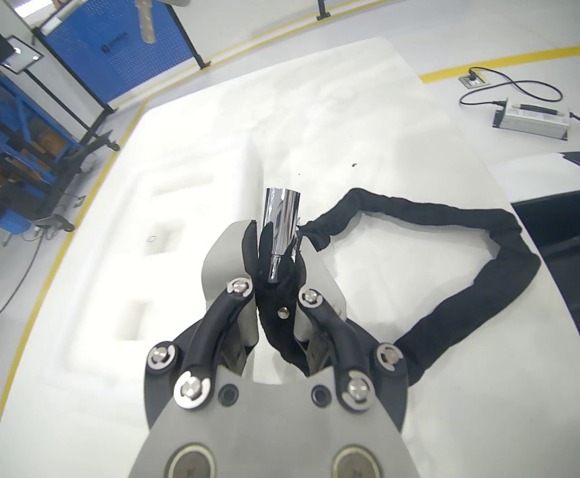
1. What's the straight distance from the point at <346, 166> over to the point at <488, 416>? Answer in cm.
25.6
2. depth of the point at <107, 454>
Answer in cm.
17.2
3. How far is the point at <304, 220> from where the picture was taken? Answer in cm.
24.6
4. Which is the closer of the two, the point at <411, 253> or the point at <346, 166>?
point at <411, 253>
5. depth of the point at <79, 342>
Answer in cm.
21.1
